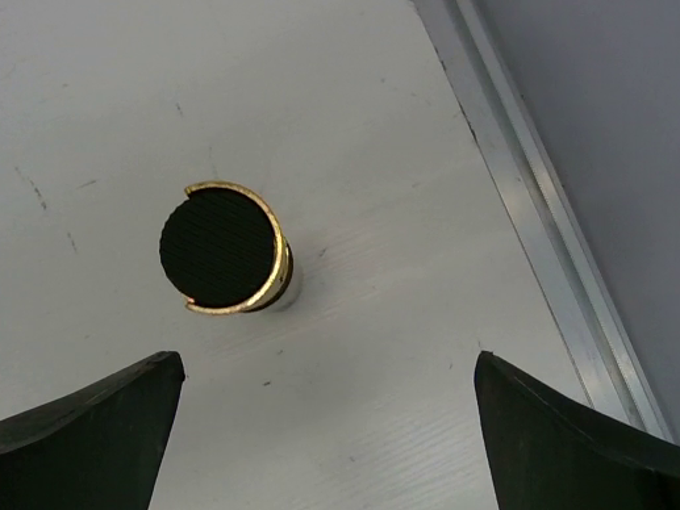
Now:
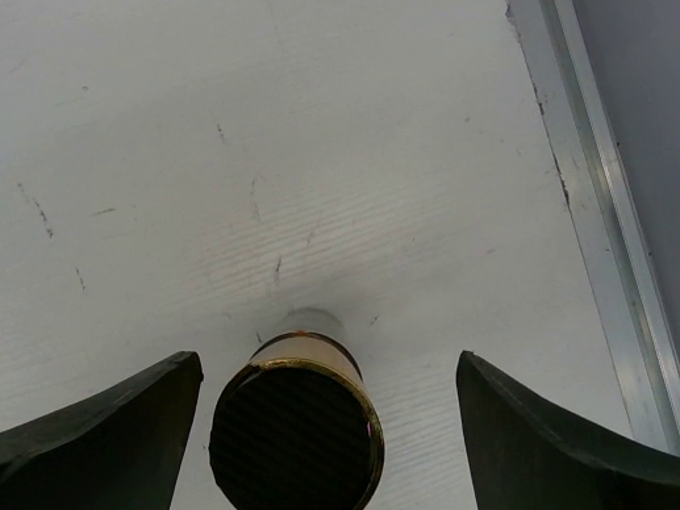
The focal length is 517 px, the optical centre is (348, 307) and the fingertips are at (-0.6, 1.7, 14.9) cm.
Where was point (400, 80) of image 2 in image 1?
[323, 54]
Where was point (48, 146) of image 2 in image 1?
[37, 135]
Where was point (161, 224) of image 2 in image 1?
[136, 189]
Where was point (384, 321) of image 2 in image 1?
[332, 252]
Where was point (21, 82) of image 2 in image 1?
[13, 85]
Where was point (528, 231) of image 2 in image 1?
[445, 167]
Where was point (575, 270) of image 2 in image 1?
[490, 196]
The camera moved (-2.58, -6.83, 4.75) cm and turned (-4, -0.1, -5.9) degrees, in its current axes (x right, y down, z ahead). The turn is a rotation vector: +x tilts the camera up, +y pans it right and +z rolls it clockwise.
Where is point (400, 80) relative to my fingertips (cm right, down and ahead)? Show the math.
In image 1: (323, 54)
Lens distortion: small
With the camera's turn undone = (323, 54) rotated by (4, 0.1, 5.9) degrees = (352, 6)
Shift in y = 6 - 80 = -74 px
Pixels from centre = 6 - 307 = -301 px
Depth = (focal length × move down - pixels from centre × move ahead) / shift = (517 × (-6.83) - (-301) × 4.75) / (-74) = (-3531.11 - (-1429.75)) / (-74) = -2101.36 / (-74) = 28.4 cm
Right of the camera = (x - centre x) × depth / focal length = (400 - 348) × 28.4 / 517 = 2.9 cm
Down from the camera = (y - centre y) × depth / focal length = (80 - 307) × 28.4 / 517 = -12.5 cm
From the fingertips = (right, down, depth) - fingertips = (2.9, -12.5, 28.4) - (-0.6, 1.7, 14.9) = (3.5, -14.2, 13.5) cm
Between the fingers? no
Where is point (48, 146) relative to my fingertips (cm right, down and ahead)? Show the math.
In image 1: (37, 135)
Lens distortion: small
With the camera's turn undone = (37, 135) rotated by (4, 0.1, 5.9) degrees = (51, 62)
Shift in y = 62 - 146 = -84 px
Pixels from centre = 62 - 307 = -245 px
Depth = (focal length × move down - pixels from centre × move ahead) / shift = (517 × (-6.83) - (-245) × 4.75) / (-84) = (-3531.11 - (-1163.75)) / (-84) = -2367.36 / (-84) = 28.2 cm
Right of the camera ≈ -16.6 cm
Down from the camera ≈ -8.9 cm
From the fingertips = (right, down, depth) - fingertips = (-16.6, -8.9, 28.2) - (-0.6, 1.7, 14.9) = (-16.0, -10.6, 13.3) cm
Between the fingers? no
